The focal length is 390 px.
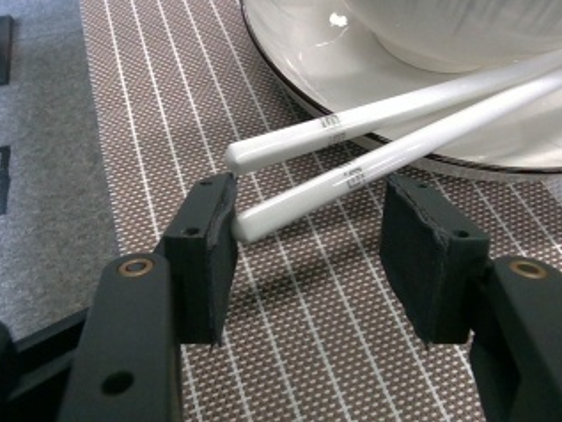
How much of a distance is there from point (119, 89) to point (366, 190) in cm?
11.2

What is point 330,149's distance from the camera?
0.149m

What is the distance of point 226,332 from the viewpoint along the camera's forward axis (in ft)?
0.380

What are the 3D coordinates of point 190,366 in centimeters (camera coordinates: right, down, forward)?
(-2.6, 4.5, 11.1)

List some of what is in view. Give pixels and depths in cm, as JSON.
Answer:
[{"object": "chopsticks", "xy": [413, 148], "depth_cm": 9.6}]

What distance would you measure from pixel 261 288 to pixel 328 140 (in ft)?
0.167

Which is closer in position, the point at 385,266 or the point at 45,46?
the point at 385,266

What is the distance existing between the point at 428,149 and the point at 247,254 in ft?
0.212

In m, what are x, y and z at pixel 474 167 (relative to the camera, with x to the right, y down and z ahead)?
(0.054, -0.012, 0.107)

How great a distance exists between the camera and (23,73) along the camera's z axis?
1061 millimetres

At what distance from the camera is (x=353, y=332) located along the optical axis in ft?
0.380

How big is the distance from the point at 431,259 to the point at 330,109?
8.1 cm

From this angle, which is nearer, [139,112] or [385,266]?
[385,266]

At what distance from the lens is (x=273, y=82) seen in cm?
16.7

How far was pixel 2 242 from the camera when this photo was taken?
81.9cm

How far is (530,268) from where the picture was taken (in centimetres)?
7.1

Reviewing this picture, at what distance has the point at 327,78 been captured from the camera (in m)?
0.156
